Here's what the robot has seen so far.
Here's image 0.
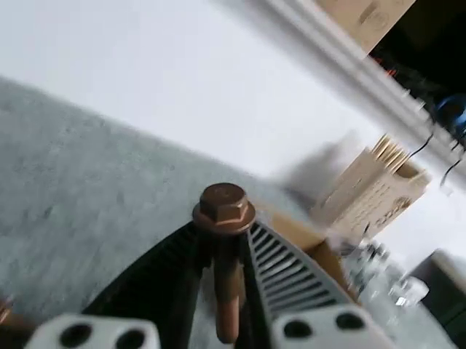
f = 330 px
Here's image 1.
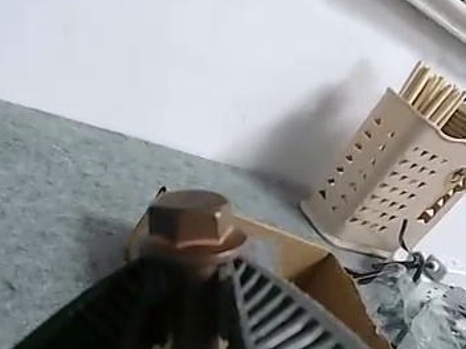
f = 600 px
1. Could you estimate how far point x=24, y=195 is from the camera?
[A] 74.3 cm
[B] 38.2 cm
[B] 38.2 cm
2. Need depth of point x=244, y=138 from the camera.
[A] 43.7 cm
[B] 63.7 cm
[B] 63.7 cm
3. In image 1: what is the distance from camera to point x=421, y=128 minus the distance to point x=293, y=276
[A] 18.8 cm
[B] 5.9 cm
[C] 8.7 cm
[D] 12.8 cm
[D] 12.8 cm
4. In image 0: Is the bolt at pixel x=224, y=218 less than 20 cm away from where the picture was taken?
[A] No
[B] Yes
[B] Yes
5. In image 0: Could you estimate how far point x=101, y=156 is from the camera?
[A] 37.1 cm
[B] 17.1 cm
[A] 37.1 cm
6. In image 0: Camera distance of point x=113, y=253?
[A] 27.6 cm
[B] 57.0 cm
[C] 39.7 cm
[A] 27.6 cm
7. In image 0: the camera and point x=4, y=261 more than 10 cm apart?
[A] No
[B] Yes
[B] Yes
